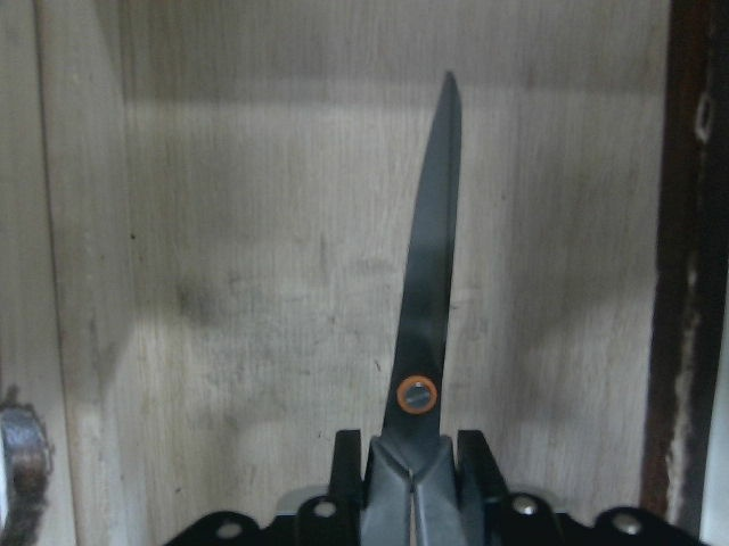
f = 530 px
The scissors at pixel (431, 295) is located 5.7 cm from the end effector's fingertips.
